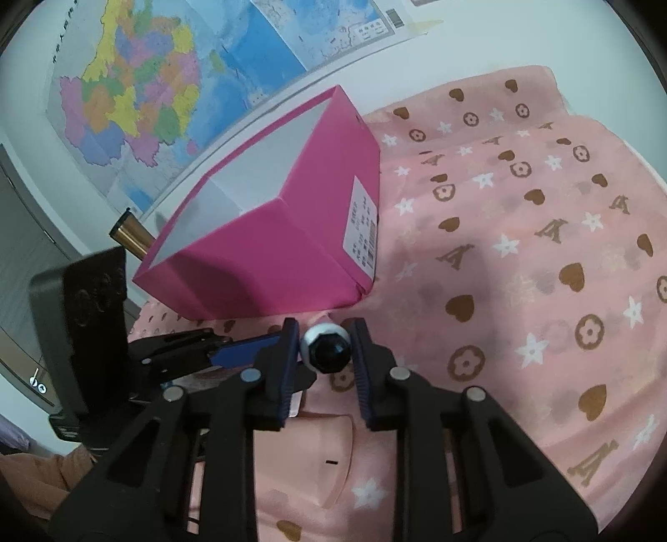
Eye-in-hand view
**Question:** Which is nearer in depth, the gold tumbler at (129, 237) or the pink cloth at (542, 292)?
**Answer:** The pink cloth

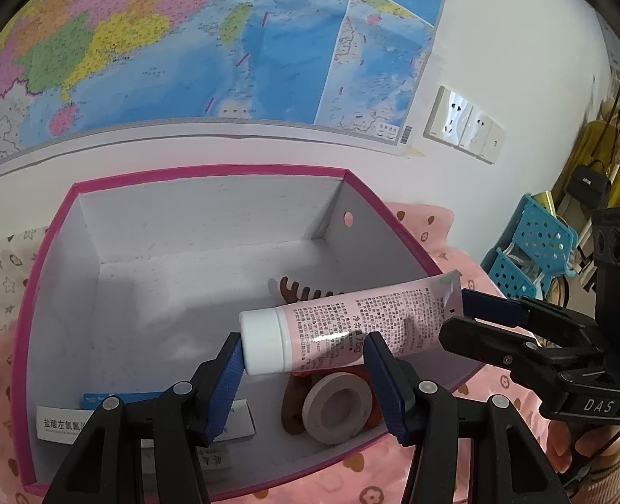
**Question:** Which is nearer in depth, the pink tube at (359, 324) or the tape roll at (336, 408)?
**Answer:** The pink tube

